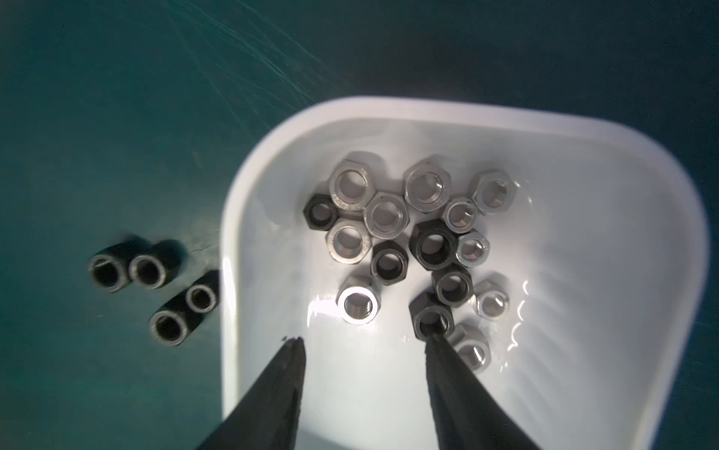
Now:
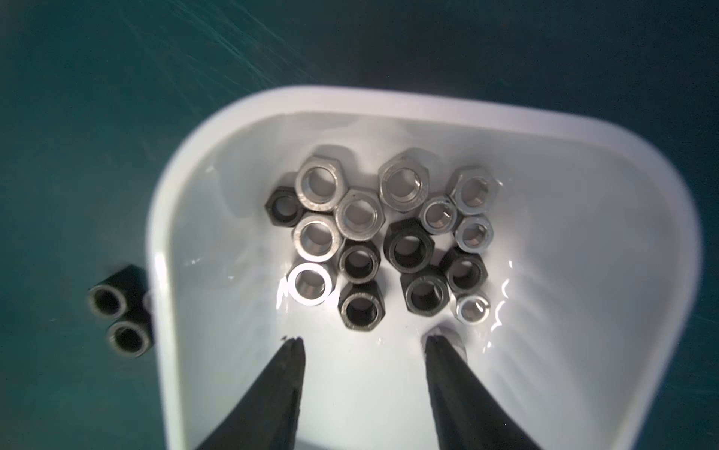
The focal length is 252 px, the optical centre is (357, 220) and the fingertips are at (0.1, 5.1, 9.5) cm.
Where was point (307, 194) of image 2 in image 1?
[339, 195]
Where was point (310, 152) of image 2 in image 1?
[343, 157]
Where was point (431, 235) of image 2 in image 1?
[455, 234]
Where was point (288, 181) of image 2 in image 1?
[324, 187]
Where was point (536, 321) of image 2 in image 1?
[557, 317]
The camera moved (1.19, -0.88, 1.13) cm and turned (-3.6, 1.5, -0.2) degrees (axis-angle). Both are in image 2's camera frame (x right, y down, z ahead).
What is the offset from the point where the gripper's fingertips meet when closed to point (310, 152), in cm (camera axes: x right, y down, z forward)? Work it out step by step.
In image 1: (343, 157)
Lens distortion: small
Without the rotation = (343, 157) rotated by (3.6, -1.5, 0.2) degrees = (336, 140)
Parallax in x = 336 - 310 = 26 px
Pixels from centre = 336 - 357 = -21 px
Depth = (focal length * move right - pixels from centre * move ahead) / parallax = (252 * 1.19 - (-21) * 1.13) / 26 = (299.88 - (-23.73)) / 26 = 323.61 / 26 = 12.4 cm
Right of the camera ≈ -2.3 cm
Down from the camera ≈ -3.1 cm
From the fingertips = (right, down, depth) - fingertips = (-2.3, -3.1, 12.4) - (0.1, 5.1, 9.5) = (-2.4, -8.2, 2.9) cm
Between the fingers? no
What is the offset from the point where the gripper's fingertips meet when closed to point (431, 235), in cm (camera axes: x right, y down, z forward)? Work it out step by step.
In image 1: (455, 234)
Lens distortion: small
Without the rotation = (455, 234) rotated by (3.6, -1.5, 0.2) degrees = (447, 218)
Parallax in y = 218 - 235 = -17 px
Pixels from centre = 218 - 220 = -2 px
Depth = (focal length * move down - pixels from centre * move ahead) / parallax = (252 * (-0.88) - (-2) * 1.13) / (-17) = (-221.76 - (-2.26)) / (-17) = -219.5 / (-17) = 12.9 cm
Right of the camera = (x - centre x) * depth / focal length = (431 - 357) * 12.9 / 252 = 3.8 cm
Down from the camera = (y - centre y) * depth / focal length = (235 - 220) * 12.9 / 252 = 0.8 cm
From the fingertips = (right, down, depth) - fingertips = (3.8, 0.8, 12.9) - (0.1, 5.1, 9.5) = (3.7, -4.3, 3.4) cm
Between the fingers? no
